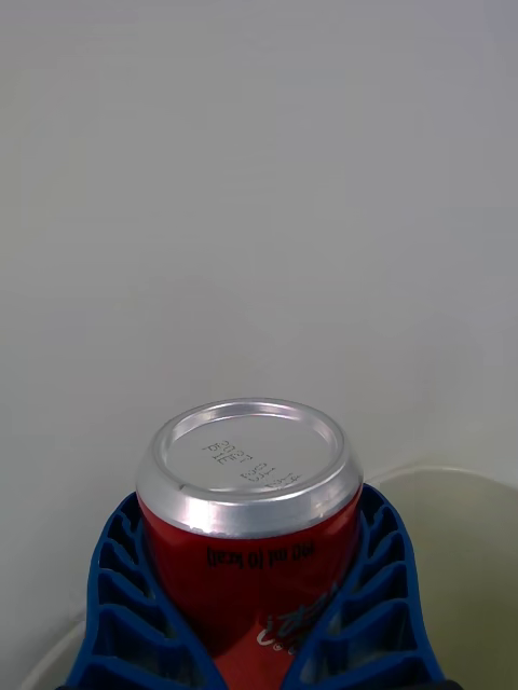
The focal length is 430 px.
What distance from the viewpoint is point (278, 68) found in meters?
0.20

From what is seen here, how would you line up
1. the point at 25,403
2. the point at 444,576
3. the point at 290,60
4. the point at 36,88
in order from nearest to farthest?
the point at 36,88, the point at 25,403, the point at 290,60, the point at 444,576

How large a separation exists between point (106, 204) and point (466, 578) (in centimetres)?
42.8

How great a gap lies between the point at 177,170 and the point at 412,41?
0.529 feet

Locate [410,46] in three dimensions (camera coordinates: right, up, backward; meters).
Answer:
(0.086, 0.170, -0.237)

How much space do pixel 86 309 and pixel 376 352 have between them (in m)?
0.20

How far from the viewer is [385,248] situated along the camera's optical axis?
277mm

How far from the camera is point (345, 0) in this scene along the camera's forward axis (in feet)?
0.68

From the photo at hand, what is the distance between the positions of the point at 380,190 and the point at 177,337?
6.06 inches

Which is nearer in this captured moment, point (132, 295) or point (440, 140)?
point (132, 295)

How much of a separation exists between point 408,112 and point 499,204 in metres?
0.12

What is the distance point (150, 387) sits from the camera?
215 mm

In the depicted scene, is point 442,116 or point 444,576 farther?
point 444,576

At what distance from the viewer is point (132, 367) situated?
0.676ft

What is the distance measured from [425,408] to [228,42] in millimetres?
300

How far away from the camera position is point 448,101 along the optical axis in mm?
264

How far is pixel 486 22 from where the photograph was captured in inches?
10.17

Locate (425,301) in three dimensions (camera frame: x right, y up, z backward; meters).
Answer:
(0.126, 0.034, -0.316)

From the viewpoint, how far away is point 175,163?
19.0 centimetres

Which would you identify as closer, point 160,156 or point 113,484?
point 160,156

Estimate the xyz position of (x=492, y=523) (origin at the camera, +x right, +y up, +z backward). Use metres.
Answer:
(0.207, -0.155, -0.369)

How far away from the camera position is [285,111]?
0.691ft

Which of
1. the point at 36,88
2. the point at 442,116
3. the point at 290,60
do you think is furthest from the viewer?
the point at 442,116
